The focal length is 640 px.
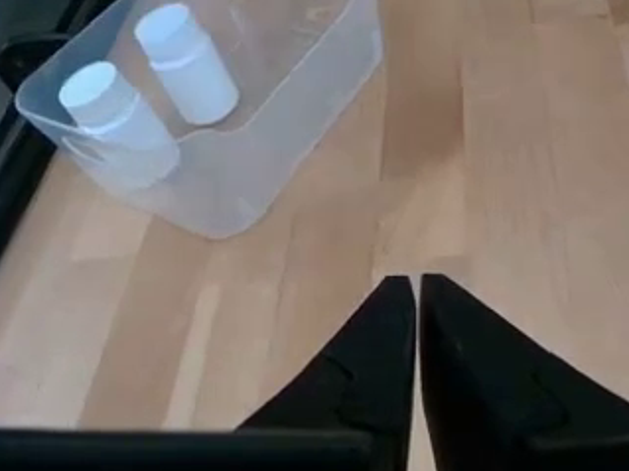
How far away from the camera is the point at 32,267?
395mm

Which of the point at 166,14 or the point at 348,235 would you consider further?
the point at 166,14

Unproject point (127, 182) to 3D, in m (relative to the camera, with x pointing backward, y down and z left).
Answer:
(-0.373, -0.031, 0.107)

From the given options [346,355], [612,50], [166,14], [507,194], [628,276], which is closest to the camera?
[346,355]

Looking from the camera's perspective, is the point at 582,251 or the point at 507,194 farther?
the point at 507,194

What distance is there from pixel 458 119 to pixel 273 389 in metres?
0.18

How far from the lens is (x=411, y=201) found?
1.086 ft

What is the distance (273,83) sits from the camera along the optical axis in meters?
0.43

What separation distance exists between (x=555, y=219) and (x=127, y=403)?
22.1 centimetres

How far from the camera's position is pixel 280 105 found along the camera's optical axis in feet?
1.11

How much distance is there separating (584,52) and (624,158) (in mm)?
85

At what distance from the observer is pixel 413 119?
14.45 inches

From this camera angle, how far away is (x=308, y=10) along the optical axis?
434mm

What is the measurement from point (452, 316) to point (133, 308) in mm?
287

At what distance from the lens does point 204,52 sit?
1.272 ft

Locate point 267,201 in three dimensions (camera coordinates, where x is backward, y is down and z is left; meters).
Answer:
(-0.358, -0.019, 0.026)

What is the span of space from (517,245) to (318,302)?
0.324 feet

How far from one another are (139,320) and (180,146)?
93 millimetres

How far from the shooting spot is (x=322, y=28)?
1.432 feet

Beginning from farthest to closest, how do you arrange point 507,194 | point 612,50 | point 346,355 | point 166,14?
point 166,14 > point 612,50 > point 507,194 > point 346,355

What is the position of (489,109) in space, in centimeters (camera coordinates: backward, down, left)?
(-35.1, -7.1, -9.9)

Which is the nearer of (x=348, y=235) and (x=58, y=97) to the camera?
(x=348, y=235)

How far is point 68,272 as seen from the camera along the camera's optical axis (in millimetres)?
381
